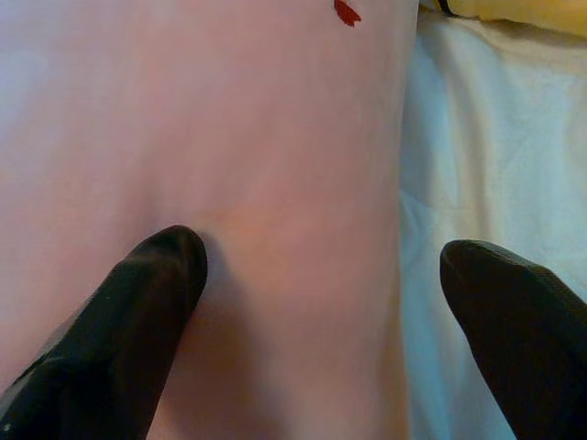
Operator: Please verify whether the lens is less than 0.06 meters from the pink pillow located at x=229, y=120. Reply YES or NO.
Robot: NO
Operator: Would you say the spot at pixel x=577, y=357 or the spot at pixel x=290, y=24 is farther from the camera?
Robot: the spot at pixel x=290, y=24
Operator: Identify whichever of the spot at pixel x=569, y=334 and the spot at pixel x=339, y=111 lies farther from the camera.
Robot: the spot at pixel x=339, y=111
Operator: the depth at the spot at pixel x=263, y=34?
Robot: 0.118 meters
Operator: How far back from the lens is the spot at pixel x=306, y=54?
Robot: 0.121 meters
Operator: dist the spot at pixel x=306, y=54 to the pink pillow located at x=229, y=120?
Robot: 0.036 meters
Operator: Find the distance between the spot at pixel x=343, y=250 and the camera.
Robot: 0.116 meters
